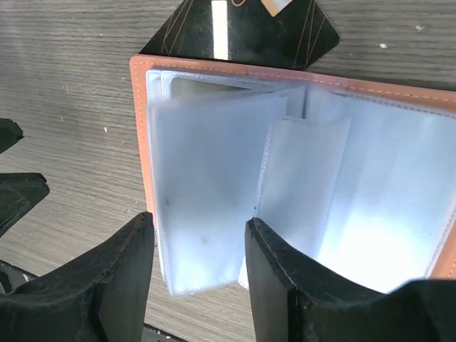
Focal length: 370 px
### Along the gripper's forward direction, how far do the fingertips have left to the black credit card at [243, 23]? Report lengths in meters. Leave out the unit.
0.063

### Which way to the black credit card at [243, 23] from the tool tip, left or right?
right

